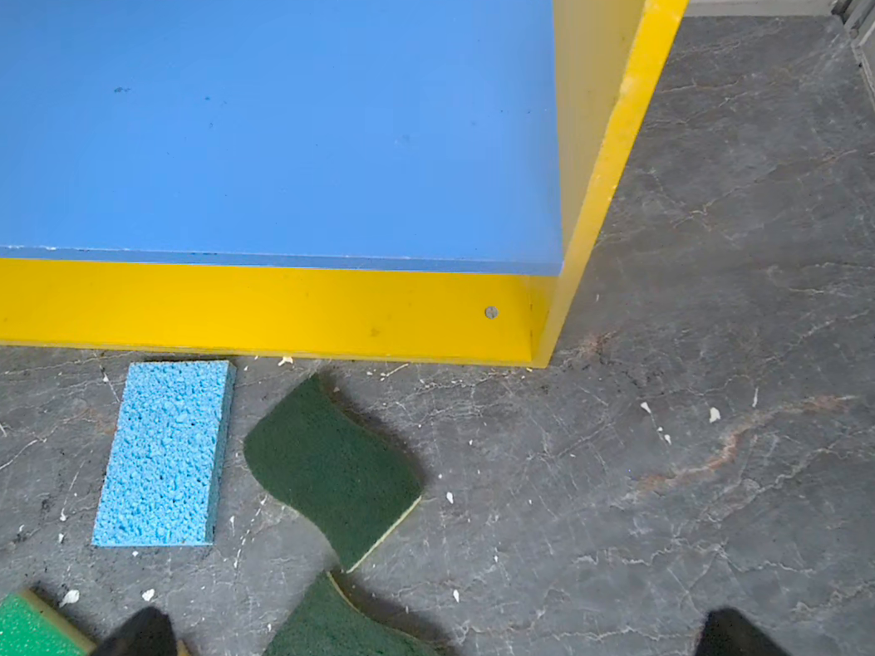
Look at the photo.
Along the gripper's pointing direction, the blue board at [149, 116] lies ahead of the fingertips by 29 centimeters.
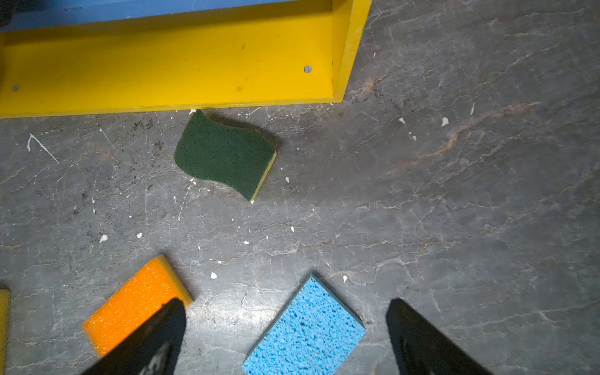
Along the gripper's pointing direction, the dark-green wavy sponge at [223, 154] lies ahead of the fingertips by 18 centimeters.
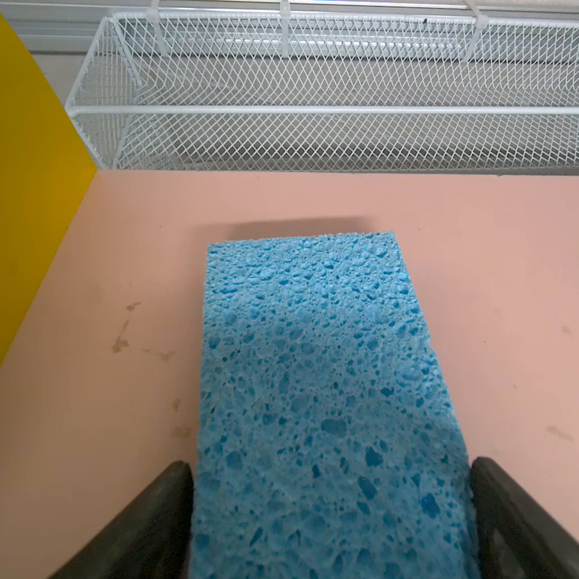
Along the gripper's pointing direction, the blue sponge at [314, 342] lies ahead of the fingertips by 2 centimeters.
